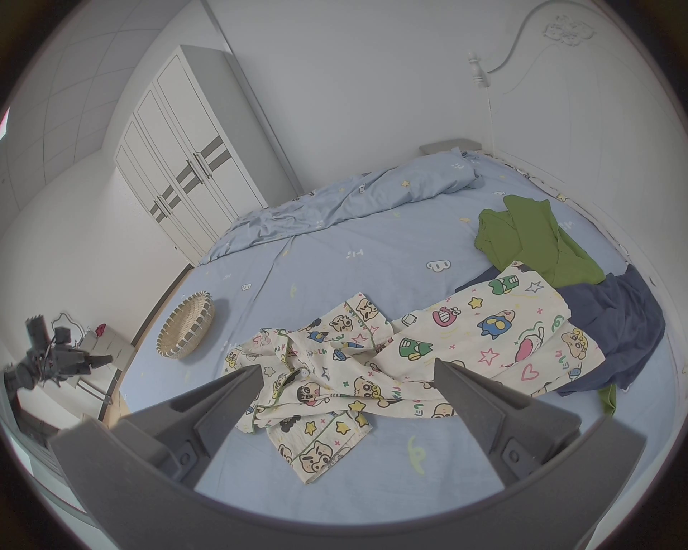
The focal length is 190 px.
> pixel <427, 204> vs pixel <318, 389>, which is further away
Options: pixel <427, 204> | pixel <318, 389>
pixel <427, 204>
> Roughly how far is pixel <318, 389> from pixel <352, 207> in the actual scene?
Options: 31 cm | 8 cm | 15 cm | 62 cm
62 cm
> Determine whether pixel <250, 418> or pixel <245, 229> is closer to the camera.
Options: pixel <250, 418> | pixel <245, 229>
pixel <250, 418>
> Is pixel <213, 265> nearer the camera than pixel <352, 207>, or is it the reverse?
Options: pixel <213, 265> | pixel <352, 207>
pixel <352, 207>
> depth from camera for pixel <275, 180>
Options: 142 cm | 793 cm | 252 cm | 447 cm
142 cm
